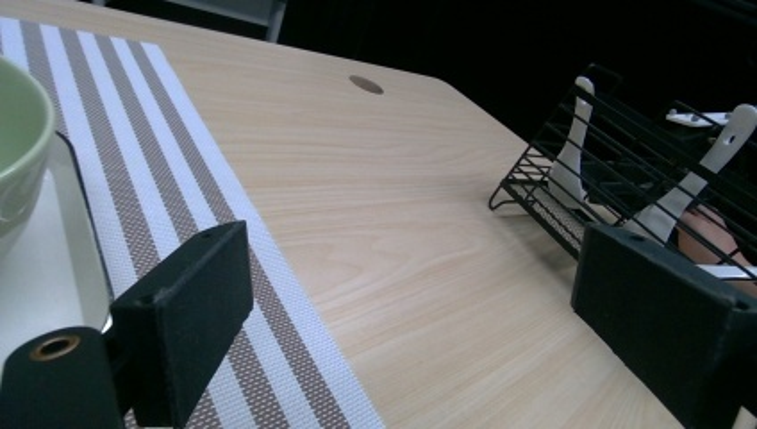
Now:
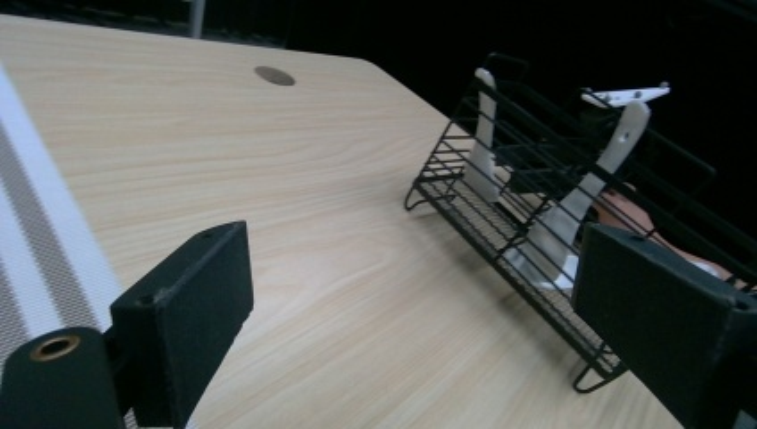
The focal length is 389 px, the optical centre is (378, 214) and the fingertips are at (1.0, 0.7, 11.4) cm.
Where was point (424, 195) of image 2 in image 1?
[511, 195]
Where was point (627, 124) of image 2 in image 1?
[734, 128]
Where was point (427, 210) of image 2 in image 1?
[509, 211]
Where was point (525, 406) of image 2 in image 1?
[617, 391]
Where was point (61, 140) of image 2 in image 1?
[211, 116]
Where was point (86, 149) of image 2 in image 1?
[229, 125]
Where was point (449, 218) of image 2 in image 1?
[536, 216]
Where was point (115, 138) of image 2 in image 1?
[249, 119]
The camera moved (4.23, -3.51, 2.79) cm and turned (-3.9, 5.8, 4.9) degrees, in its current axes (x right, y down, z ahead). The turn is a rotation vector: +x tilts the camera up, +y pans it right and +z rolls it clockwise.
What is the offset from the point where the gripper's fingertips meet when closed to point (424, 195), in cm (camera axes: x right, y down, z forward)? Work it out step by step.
In image 1: (511, 195)
Lens distortion: small
Corrected for the turn = (511, 195) rotated by (3.9, -5.8, -4.9) degrees = (466, 160)
Shift in x = 466 - 424 = 42 px
Pixels from centre = 466 - 378 = 88 px
Depth = (focal length · move right - pixels from centre · move ahead) / shift = (389 · 4.23 - 88 · 2.79) / 42 = (1645.47 - 245.52) / 42 = 1399.95 / 42 = 33.3 cm
Right of the camera = (x - centre x) · depth / focal length = (424 - 378) · 33.3 / 389 = 3.9 cm
Down from the camera = (y - centre y) · depth / focal length = (195 - 214) · 33.3 / 389 = -1.6 cm
From the fingertips = (right, down, depth) - fingertips = (3.9, -1.6, 33.3) - (1.0, 0.7, 11.4) = (2.9, -2.3, 21.9) cm
Between the fingers? no
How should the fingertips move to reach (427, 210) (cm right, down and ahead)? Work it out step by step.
In image 1: (509, 211)
Lens distortion: small
Corrected for the turn = (509, 211) rotated by (3.9, -5.8, -4.9) degrees = (465, 176)
Shift in x = 465 - 427 = 38 px
Pixels from centre = 465 - 378 = 87 px
Depth = (focal length · move right - pixels from centre · move ahead) / shift = (389 · 4.23 - 87 · 2.79) / 38 = (1645.47 - 242.73) / 38 = 1402.74 / 38 = 36.9 cm
Right of the camera = (x - centre x) · depth / focal length = (427 - 378) · 36.9 / 389 = 4.6 cm
Down from the camera = (y - centre y) · depth / focal length = (210 - 214) · 36.9 / 389 = -0.4 cm
From the fingertips = (right, down, depth) - fingertips = (4.6, -0.4, 36.9) - (1.0, 0.7, 11.4) = (3.6, -1.1, 25.5) cm
Between the fingers? no
